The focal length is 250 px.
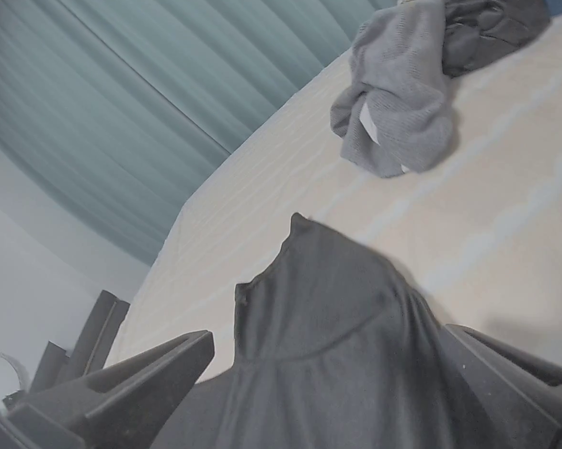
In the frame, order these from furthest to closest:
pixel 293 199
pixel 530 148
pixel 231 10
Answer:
pixel 231 10 → pixel 293 199 → pixel 530 148

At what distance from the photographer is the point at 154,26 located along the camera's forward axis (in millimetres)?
1127

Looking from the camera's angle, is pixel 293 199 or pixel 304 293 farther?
pixel 293 199

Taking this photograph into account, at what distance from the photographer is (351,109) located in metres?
0.314

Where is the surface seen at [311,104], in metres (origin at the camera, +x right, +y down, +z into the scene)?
(0.086, -0.362, 0.696)

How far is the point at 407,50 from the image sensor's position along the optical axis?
18.4cm

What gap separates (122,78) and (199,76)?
55.8cm

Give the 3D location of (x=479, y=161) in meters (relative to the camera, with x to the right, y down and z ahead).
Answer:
(0.157, -0.049, 0.155)

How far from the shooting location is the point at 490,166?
14.5 centimetres

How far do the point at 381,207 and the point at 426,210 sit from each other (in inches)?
1.90

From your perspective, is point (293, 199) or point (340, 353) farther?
point (293, 199)

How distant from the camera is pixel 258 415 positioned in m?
0.182

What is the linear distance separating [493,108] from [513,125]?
0.038 metres

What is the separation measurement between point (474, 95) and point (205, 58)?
146.8 centimetres

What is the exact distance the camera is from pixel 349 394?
139 millimetres

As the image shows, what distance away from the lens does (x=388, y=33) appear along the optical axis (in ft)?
0.643

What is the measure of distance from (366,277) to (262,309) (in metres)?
0.125

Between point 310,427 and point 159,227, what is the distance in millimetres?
2208

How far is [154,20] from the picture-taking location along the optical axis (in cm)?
110.4

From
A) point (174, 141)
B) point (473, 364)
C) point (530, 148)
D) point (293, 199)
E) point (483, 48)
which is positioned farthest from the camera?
point (174, 141)

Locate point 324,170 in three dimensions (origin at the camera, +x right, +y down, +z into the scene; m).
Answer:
(0.063, -0.080, 0.355)

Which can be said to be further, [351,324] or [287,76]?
[287,76]

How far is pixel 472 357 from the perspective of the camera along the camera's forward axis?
58 mm
